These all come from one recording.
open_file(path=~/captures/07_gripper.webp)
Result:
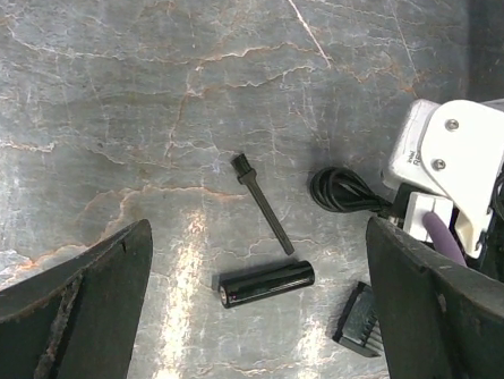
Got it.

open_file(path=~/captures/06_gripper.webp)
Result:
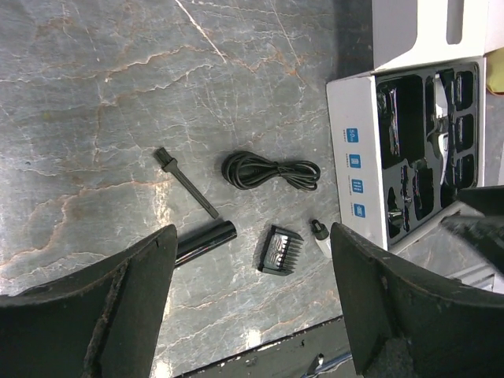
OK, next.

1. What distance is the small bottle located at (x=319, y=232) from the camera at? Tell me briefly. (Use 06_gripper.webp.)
Roughly 13.7 in.
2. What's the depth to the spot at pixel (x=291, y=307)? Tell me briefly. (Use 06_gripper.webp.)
14.2 in, roughly.
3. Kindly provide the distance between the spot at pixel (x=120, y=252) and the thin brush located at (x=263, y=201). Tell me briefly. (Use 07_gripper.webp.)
Somewhere around 7.6 in.
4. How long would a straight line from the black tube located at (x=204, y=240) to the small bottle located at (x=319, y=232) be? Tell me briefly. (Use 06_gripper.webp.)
I get 5.5 in.
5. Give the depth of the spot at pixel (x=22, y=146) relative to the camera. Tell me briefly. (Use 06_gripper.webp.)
It's roughly 7.9 in from the lens.
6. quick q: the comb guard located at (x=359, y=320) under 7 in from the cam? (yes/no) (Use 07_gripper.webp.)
no
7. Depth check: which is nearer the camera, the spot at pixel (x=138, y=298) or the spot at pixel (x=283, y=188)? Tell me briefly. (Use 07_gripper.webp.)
I'd say the spot at pixel (x=138, y=298).
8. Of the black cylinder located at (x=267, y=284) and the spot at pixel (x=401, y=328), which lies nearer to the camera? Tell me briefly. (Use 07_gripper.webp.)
The spot at pixel (x=401, y=328).
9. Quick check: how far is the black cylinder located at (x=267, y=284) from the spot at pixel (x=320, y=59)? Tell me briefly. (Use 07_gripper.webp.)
The distance is about 6.5 in.
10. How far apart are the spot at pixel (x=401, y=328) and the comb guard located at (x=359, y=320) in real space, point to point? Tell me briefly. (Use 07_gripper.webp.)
Around 9.4 in, point to point.
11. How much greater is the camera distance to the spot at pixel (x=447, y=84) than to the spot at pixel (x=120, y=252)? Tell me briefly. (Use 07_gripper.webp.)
The spot at pixel (x=447, y=84) sits 10.2 in further back.
